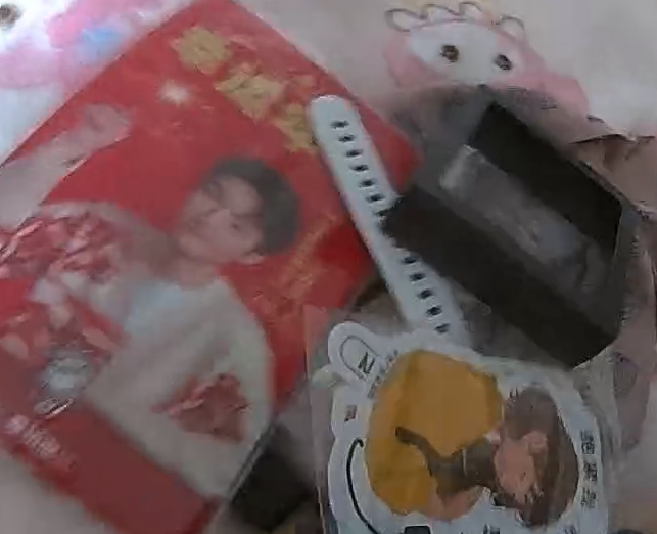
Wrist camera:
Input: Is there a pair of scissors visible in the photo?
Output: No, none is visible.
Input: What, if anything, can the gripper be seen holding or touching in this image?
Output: Nothing; no gripper is visible.
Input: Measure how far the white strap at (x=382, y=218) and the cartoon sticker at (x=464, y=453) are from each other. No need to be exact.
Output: 6 centimetres.
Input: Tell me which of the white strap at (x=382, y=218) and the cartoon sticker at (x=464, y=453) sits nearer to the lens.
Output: The cartoon sticker.
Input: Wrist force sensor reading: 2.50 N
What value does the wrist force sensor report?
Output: The wrist force sensor reports 2.50 N.
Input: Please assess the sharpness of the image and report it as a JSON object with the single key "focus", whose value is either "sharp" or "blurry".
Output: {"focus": "blurry"}
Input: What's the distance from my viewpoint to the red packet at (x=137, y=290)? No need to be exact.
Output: 13 centimetres.
